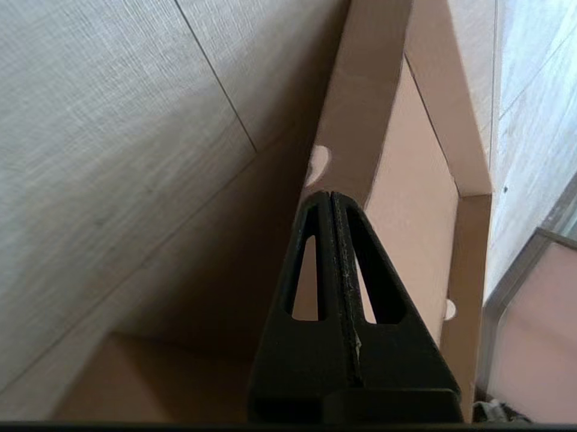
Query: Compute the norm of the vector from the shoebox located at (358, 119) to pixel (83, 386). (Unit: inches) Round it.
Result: 9 inches.
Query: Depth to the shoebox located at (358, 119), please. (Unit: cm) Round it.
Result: 22 centimetres.
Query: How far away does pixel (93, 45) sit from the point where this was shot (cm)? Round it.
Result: 18 centimetres.
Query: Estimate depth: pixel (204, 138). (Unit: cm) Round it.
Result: 24 centimetres.
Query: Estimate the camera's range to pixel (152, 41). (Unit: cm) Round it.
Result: 19 centimetres.
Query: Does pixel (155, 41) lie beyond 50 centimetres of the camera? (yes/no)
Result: No.
